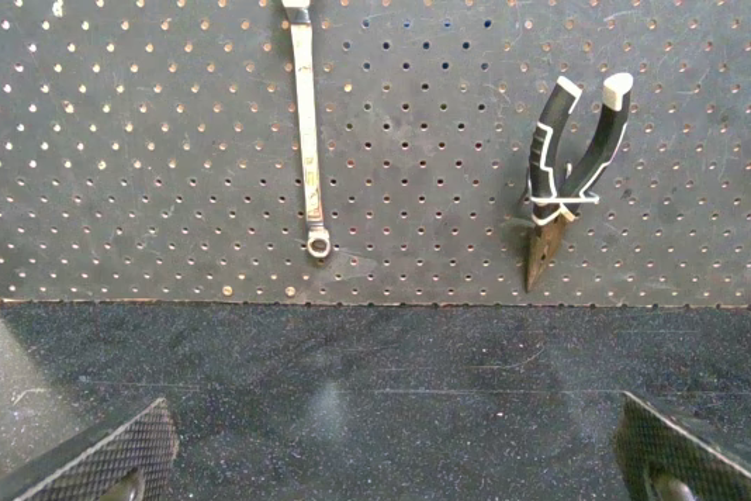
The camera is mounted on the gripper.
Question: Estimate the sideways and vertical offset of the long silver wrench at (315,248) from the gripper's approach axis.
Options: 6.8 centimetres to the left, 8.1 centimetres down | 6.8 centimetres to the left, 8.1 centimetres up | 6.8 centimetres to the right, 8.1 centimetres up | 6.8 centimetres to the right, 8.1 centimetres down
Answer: 6.8 centimetres to the left, 8.1 centimetres down

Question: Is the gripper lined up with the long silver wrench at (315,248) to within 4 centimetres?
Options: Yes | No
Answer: No

